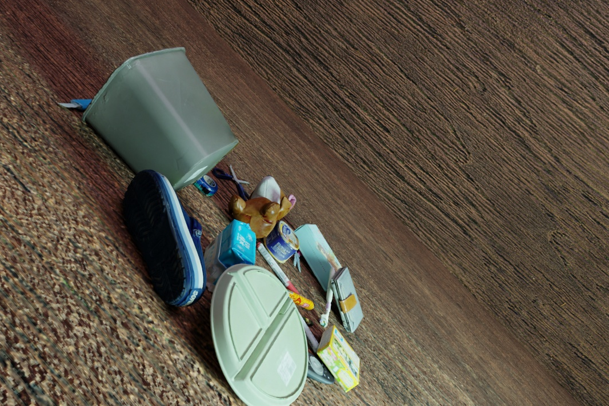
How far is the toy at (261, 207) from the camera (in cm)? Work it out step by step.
Edges: (273, 178), (235, 219)
Actual span ≈ 12.9 cm
Span in the image = √((273 − 235)² + (219 − 178)²) = 56 px
Focal length ≈ 520 px
Depth = focal length × actual span ÷ span in the image = 520 × 12.9 ÷ 56 = 119.8 cm
